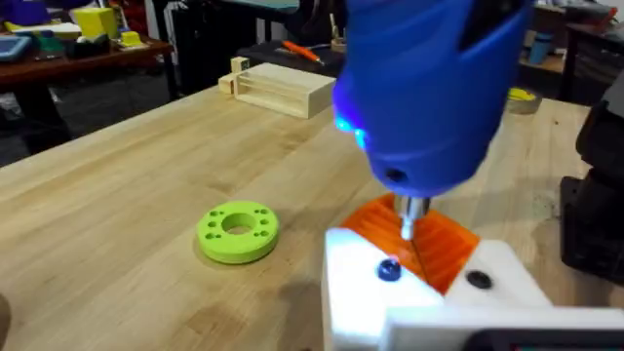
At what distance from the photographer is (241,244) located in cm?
36.9

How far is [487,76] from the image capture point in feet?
0.327

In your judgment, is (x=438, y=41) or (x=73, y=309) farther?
(x=73, y=309)

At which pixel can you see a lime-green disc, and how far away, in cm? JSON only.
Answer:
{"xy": [237, 231], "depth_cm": 40.7}

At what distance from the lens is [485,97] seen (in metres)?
0.104

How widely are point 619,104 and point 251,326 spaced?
0.397m

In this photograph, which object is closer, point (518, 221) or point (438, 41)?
point (438, 41)

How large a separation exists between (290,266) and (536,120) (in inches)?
24.87

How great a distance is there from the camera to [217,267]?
36.7 cm

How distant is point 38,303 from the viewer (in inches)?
12.73

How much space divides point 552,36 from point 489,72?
8.359 ft

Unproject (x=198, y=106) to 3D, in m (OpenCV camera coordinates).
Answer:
(-0.222, -0.145, 0.712)

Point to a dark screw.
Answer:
(388,270)

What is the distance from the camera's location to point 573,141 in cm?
64.6

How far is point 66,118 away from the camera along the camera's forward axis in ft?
8.502

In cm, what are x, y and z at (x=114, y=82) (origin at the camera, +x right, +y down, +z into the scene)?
(-179.3, -89.2, 326.9)

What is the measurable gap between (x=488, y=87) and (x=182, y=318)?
0.309 metres

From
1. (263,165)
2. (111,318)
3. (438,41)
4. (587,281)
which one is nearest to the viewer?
(438,41)

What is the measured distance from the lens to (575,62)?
1409 millimetres
